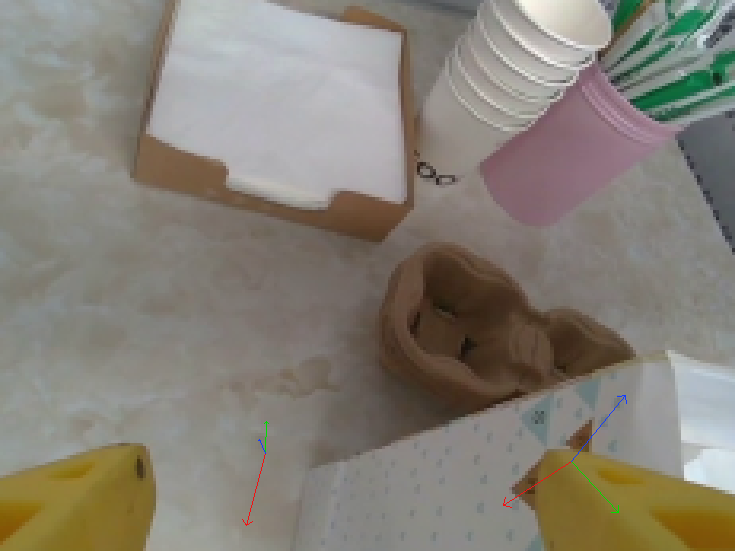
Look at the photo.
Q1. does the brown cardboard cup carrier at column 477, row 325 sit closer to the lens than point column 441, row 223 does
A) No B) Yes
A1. B

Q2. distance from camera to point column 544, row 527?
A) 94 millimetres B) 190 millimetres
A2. A

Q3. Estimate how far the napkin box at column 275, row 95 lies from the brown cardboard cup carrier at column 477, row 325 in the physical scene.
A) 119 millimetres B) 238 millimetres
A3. B

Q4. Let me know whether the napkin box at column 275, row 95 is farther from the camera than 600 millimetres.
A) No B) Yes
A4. A

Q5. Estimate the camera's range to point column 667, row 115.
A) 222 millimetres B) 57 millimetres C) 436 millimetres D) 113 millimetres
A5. C

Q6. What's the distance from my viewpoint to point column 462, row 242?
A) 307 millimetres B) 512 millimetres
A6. B

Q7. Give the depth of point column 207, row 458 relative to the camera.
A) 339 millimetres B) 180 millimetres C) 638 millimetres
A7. A

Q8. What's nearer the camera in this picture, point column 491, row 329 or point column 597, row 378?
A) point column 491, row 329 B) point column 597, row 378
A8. B

